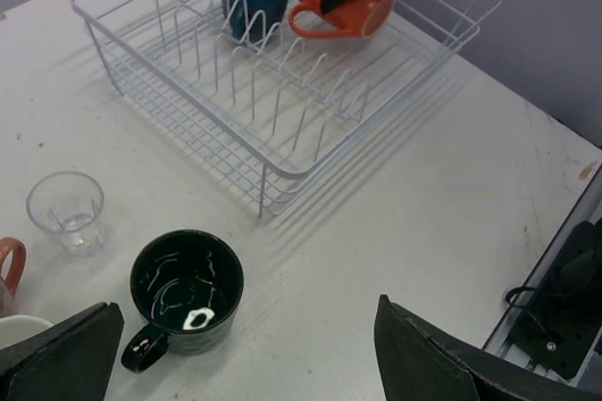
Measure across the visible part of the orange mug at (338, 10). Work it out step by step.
Physical size: about 12.2 cm
Edge pixels: (292, 10), (391, 10)
Size in pixels = 391 - 292 = 99 px
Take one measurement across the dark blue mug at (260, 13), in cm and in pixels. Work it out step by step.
Physical size: about 7.7 cm
Edge pixels: (224, 13), (284, 13)
Size in pixels = 284 - 224 = 60 px
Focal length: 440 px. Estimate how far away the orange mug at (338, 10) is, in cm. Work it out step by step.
Distance = focal length * physical size / size in pixels = 440 * 12.2 / 99 = 54.2 cm
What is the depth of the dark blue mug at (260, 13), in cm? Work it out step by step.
Distance = focal length * physical size / size in pixels = 440 * 7.7 / 60 = 56.5 cm
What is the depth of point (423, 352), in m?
0.108
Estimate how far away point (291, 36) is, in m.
0.595
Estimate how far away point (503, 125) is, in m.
0.601
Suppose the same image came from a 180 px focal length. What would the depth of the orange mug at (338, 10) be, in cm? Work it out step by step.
Distance = focal length * physical size / size in pixels = 180 * 12.2 / 99 = 22.2 cm
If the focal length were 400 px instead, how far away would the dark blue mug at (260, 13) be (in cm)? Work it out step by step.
Distance = focal length * physical size / size in pixels = 400 * 7.7 / 60 = 51.3 cm
